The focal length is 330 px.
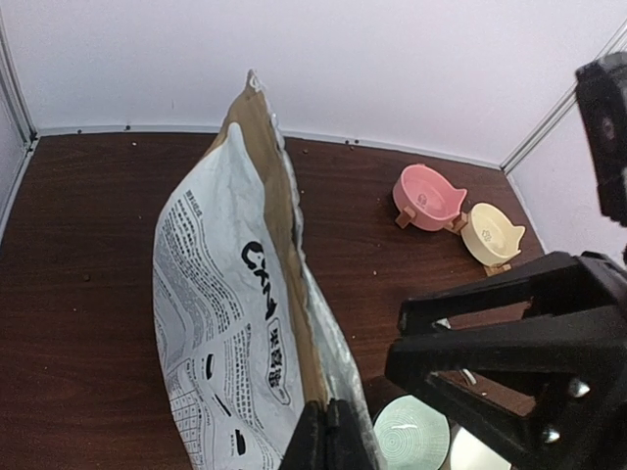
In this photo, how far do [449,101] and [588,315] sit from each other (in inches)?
26.46

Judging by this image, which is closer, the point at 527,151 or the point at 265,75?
the point at 265,75

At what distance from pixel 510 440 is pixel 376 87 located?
2.023 feet

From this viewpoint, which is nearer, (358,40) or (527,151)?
(358,40)

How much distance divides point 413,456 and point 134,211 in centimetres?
51.2

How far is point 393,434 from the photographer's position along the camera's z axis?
1.181 ft

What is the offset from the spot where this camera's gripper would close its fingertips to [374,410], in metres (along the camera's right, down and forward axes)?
(0.068, 0.165, 0.300)

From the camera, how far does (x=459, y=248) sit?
59.8 centimetres

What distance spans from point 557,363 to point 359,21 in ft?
1.811

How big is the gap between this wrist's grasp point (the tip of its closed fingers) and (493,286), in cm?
8.4

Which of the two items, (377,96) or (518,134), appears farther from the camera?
(518,134)

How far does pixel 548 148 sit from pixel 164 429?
1.017m

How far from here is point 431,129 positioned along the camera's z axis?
0.702 m

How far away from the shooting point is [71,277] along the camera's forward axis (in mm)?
352

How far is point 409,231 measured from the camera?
57.6cm

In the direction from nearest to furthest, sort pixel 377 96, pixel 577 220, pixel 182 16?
pixel 182 16
pixel 377 96
pixel 577 220

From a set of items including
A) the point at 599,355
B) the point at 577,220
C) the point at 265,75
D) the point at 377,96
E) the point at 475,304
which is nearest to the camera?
the point at 599,355

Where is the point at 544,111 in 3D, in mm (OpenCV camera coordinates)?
(583, -350, 682)

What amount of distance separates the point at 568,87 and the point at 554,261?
83.1 centimetres

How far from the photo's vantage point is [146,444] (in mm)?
290

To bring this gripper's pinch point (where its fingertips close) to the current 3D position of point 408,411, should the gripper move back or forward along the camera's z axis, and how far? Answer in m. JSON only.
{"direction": "forward", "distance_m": 0.269}

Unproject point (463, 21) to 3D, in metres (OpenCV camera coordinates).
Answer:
(0.256, -0.403, 0.463)

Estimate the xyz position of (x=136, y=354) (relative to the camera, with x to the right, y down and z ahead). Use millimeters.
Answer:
(-222, 132, 339)

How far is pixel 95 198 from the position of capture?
420 millimetres

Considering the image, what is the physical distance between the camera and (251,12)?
409 millimetres

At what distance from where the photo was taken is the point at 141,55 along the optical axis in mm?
420

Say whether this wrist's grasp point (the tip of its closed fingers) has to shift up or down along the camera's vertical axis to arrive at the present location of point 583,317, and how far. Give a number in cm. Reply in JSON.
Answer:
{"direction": "up", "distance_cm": 3.0}
